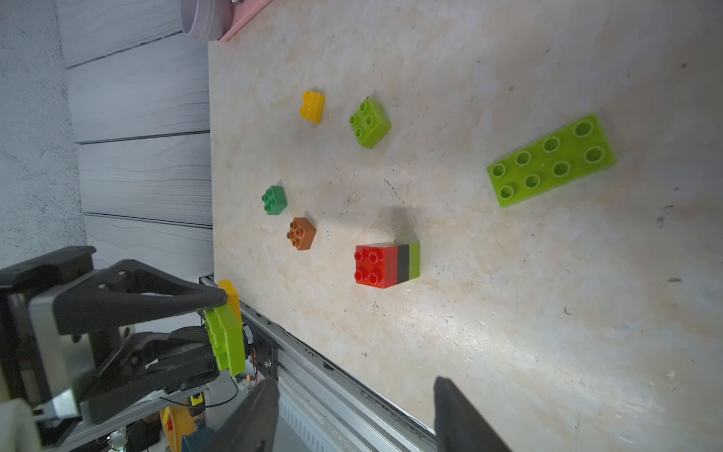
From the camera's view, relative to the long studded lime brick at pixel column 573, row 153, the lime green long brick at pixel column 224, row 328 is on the left.
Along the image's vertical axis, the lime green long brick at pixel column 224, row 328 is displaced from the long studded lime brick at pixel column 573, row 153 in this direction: down.
